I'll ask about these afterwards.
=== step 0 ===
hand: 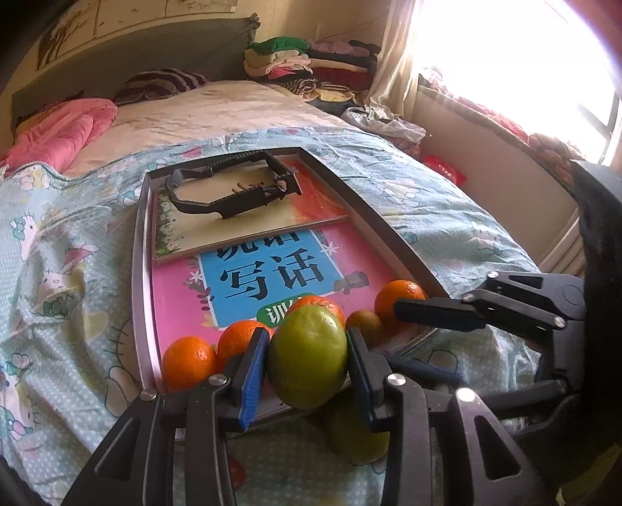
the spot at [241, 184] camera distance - 27 centimeters.
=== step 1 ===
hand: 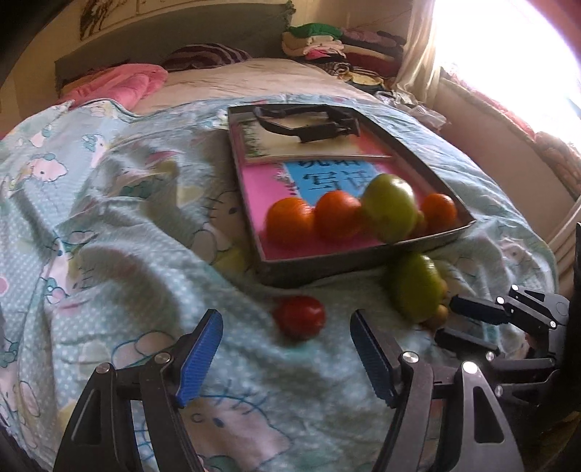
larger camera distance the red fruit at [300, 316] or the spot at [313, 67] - The spot at [313, 67].
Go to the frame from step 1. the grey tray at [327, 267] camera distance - 14 centimeters.
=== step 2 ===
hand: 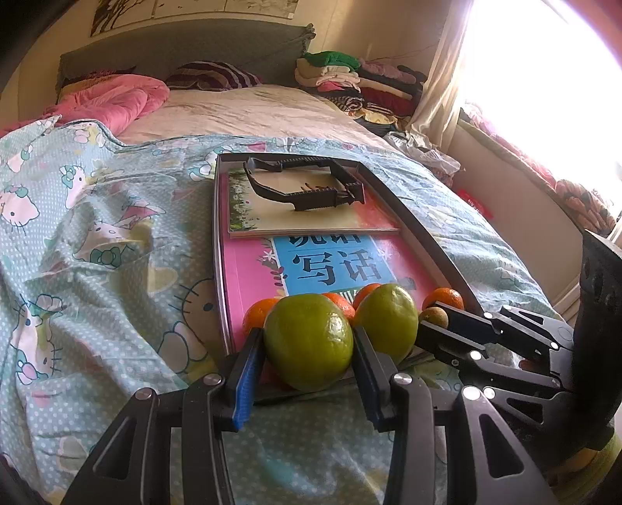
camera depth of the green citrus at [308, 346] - 10 centimeters.
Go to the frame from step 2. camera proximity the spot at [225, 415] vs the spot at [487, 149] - The spot at [225, 415].
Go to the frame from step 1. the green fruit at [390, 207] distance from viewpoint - 13 centimeters.
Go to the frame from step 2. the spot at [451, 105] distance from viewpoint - 120 centimeters.
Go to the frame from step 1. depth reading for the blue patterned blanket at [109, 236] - 16 centimeters.
